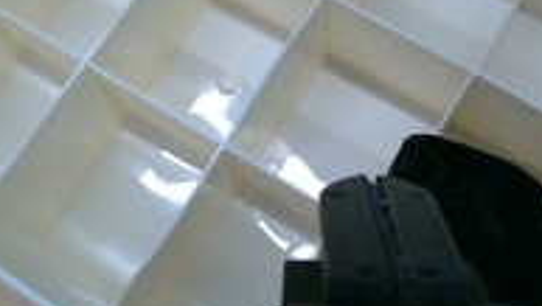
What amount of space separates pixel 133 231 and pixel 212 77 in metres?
0.071

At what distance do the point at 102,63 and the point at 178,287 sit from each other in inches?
3.45

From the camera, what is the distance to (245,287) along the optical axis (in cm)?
23.4

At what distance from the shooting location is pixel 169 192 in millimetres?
248

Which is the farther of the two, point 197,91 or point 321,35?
point 197,91

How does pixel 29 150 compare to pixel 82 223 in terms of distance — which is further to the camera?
pixel 82 223

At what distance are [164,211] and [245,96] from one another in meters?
0.057

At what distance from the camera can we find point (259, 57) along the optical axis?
10.24 inches

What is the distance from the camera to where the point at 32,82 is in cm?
26.9

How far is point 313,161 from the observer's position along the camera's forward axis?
9.63 inches

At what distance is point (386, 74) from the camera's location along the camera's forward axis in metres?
0.240

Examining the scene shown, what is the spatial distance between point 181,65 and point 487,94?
12.7cm

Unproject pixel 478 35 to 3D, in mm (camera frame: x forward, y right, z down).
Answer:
(251, 87, -49)

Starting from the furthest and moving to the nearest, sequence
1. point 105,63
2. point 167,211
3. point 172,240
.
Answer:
point 167,211 > point 105,63 > point 172,240

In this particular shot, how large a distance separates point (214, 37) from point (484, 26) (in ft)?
0.373

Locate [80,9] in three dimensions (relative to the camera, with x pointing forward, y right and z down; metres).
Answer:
(0.277, -0.082, -0.062)

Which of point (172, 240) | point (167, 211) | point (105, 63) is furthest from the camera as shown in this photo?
point (167, 211)

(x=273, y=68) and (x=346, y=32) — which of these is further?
(x=346, y=32)

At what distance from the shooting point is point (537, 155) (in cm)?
22.0

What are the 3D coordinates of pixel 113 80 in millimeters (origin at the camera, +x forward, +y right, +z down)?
(211, -52, -24)

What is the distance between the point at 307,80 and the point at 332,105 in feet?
0.050

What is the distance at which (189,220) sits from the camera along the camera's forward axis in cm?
20.7

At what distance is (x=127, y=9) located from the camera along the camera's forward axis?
8.66 inches
